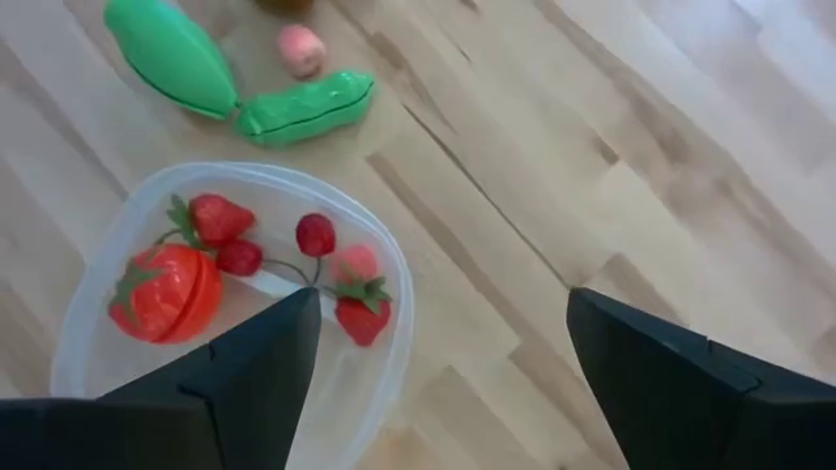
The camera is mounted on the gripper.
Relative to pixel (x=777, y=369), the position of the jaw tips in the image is higher.
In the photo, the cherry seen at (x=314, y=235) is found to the left of the gripper.
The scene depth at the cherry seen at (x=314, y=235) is 25.4 centimeters.
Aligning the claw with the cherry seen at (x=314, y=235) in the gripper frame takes 7.2 centimeters to the left and 3.4 centimeters down.
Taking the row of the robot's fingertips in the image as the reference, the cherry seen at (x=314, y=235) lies above it.
